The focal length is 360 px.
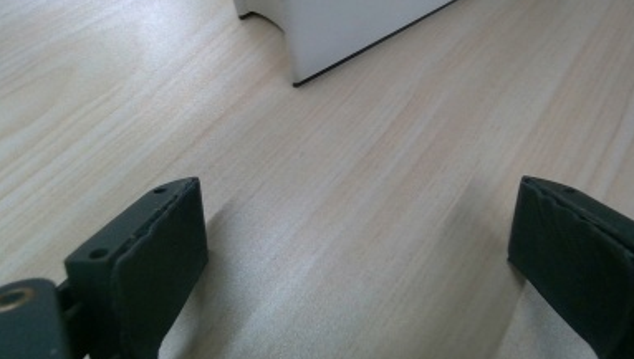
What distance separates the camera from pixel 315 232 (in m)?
0.105

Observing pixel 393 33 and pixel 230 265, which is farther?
pixel 393 33

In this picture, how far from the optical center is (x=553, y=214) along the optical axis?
74 mm

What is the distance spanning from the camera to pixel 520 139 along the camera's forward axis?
0.390 ft

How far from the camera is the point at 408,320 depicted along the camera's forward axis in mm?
94

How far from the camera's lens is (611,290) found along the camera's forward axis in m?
0.060

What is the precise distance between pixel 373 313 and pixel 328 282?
0.014 meters

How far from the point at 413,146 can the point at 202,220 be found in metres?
0.070

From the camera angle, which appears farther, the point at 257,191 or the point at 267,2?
the point at 267,2

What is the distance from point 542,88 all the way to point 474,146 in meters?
0.039

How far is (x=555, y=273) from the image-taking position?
0.242 ft

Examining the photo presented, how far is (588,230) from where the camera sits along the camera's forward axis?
0.212 feet

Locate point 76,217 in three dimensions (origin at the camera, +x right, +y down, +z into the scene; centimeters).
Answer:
(-7.1, 1.1, 10.8)

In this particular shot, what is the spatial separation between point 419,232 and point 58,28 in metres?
0.159

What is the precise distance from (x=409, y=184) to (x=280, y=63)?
0.217ft

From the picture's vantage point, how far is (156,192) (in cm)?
8.3

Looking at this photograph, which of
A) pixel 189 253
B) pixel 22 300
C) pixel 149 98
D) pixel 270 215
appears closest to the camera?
pixel 22 300

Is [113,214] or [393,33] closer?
[113,214]

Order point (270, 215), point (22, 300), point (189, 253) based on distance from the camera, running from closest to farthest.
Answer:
point (22, 300)
point (189, 253)
point (270, 215)

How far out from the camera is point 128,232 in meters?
0.067

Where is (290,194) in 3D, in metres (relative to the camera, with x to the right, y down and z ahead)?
(-0.008, 0.005, 0.111)

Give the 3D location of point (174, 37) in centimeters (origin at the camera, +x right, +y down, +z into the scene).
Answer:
(-5.6, -5.6, 14.1)

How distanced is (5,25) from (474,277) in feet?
0.643
